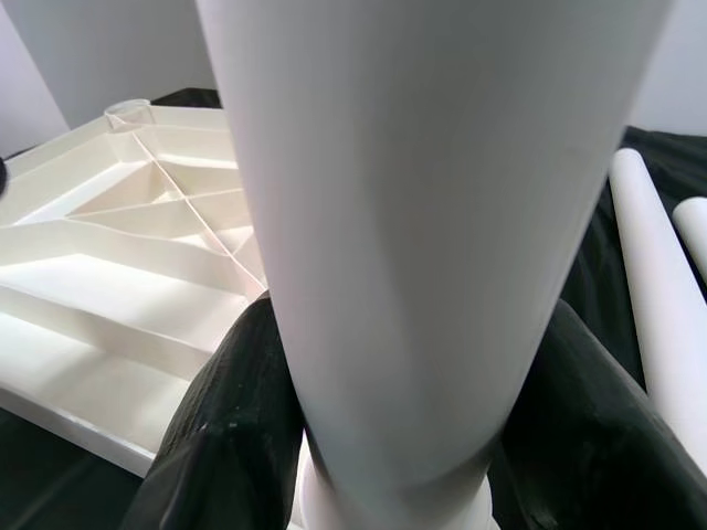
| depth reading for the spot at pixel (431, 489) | 6.6 centimeters |
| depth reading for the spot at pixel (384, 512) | 7.0 centimeters |
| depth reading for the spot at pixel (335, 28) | 4.2 centimeters |
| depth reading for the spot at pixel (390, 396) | 5.5 centimeters |
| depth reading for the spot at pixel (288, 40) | 4.4 centimeters |
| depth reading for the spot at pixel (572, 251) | 5.6 centimeters |
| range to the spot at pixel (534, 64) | 4.2 centimeters |
